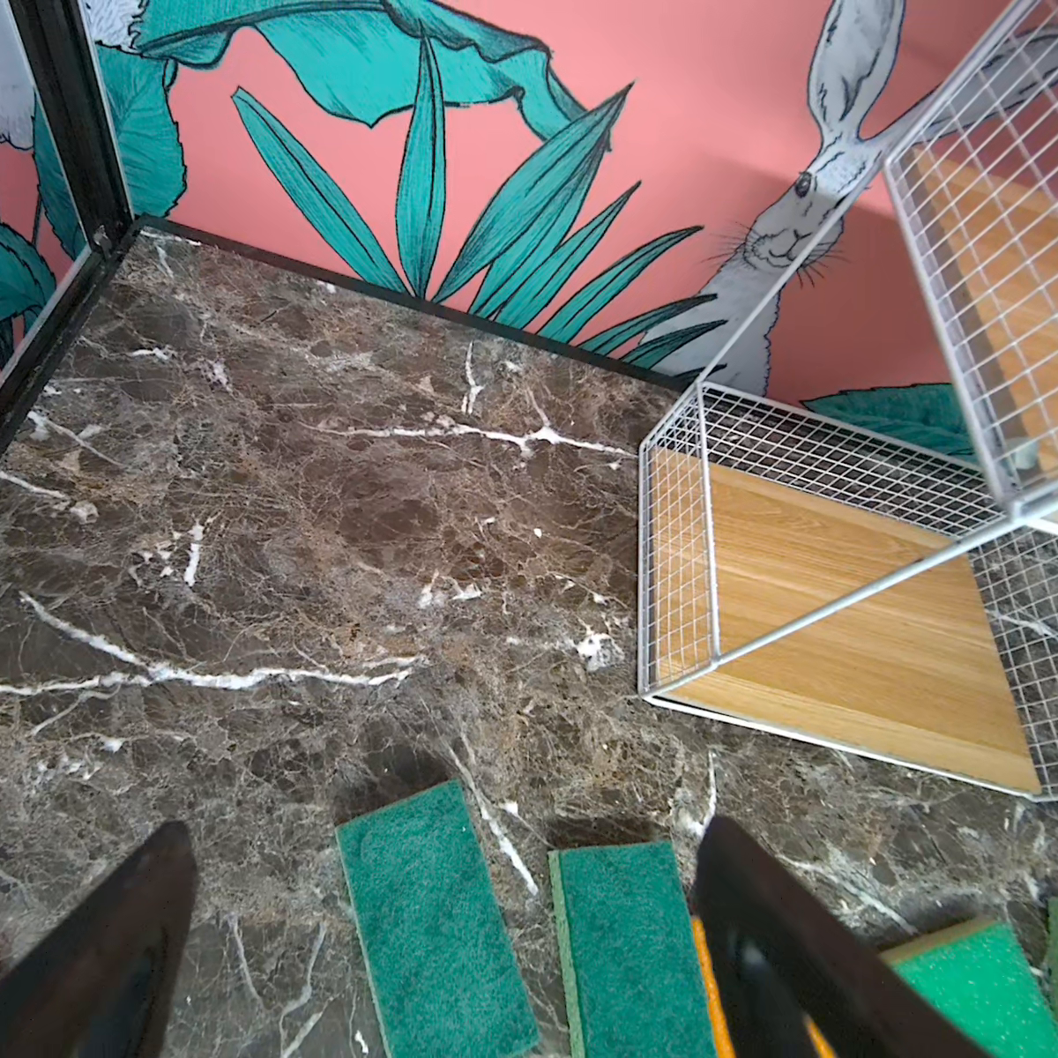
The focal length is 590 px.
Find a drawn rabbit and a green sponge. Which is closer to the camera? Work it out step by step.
Drawn rabbit: at (855, 53), depth ~ 35.9 cm
Green sponge: at (450, 989), depth ~ 28.7 cm
Comparison: 28.7 < 35.9
Closer to the camera: green sponge
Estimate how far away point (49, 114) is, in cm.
42.8
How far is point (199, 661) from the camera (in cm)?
34.7
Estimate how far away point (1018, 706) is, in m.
0.458
